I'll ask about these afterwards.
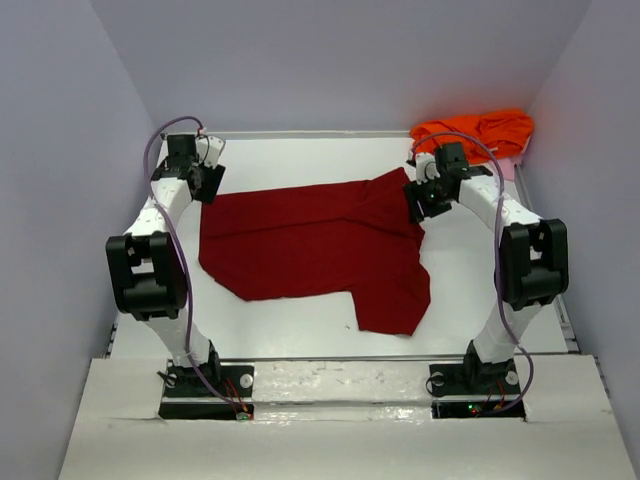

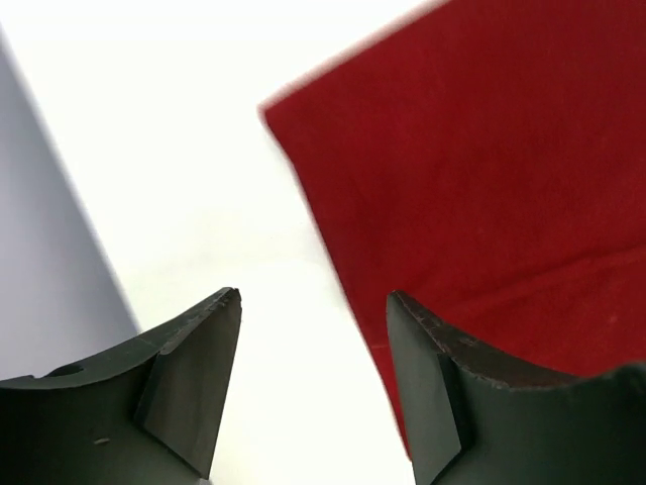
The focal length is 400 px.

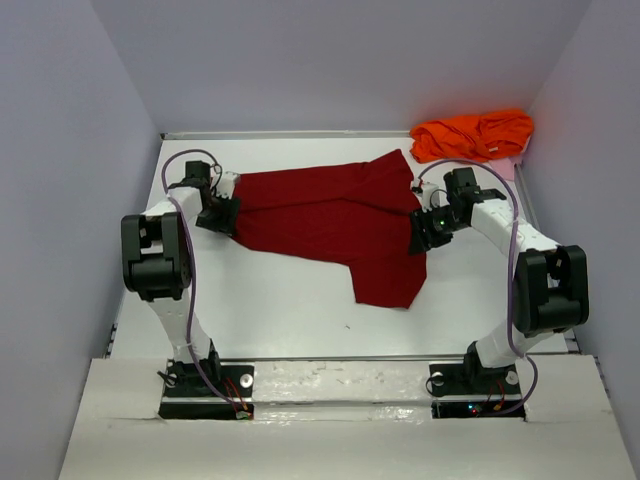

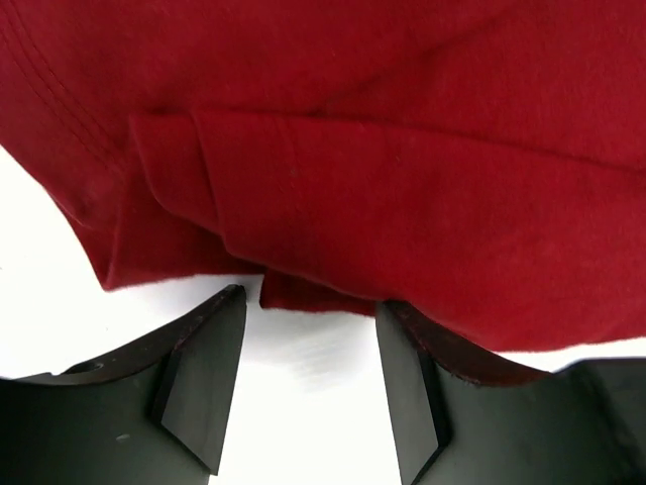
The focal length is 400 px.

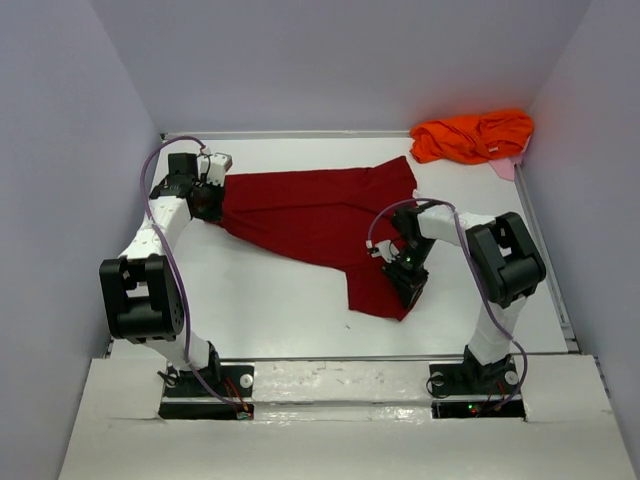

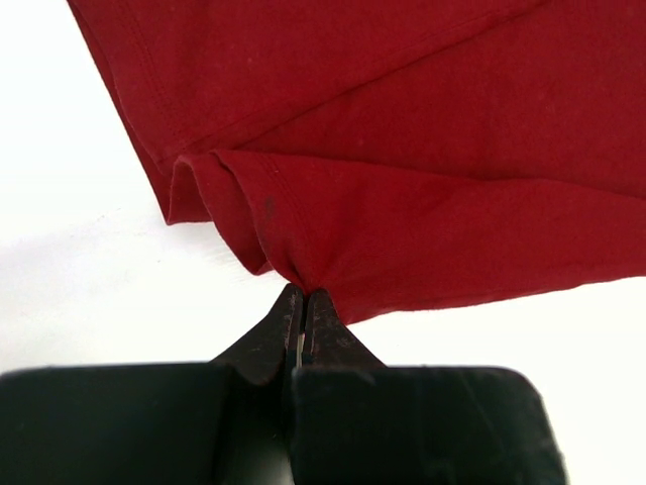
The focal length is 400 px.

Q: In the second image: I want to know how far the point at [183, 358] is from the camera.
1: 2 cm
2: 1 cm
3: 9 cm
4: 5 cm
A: 3
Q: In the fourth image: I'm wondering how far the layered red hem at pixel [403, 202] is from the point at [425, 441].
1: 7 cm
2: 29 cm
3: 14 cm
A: 1
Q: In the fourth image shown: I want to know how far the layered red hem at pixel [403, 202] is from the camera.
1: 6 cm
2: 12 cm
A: 2
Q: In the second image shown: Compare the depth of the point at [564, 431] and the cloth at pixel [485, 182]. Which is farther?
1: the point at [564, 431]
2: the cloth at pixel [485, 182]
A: 2
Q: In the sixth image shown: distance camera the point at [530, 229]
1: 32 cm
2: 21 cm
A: 2
